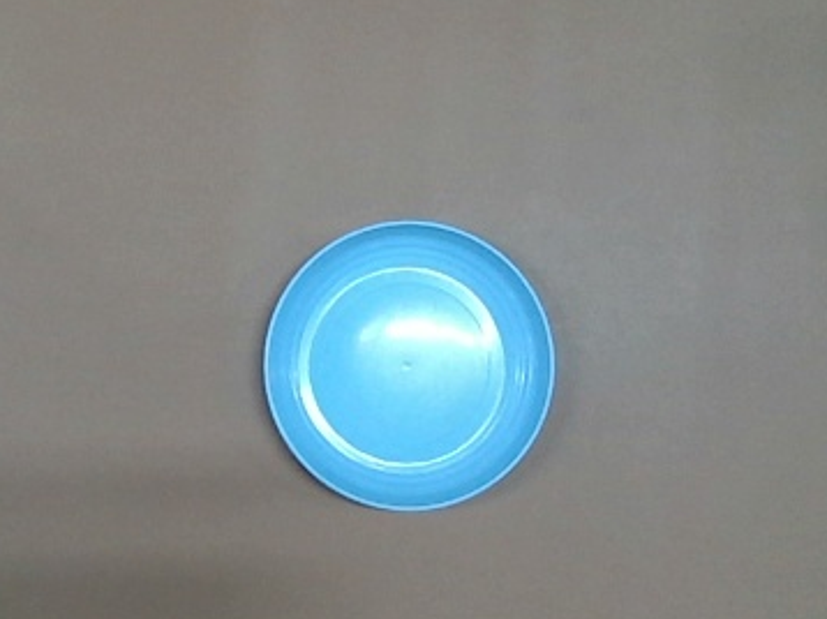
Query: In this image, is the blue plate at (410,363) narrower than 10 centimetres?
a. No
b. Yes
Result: a
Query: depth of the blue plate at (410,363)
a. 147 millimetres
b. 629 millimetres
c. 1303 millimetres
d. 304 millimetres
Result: b
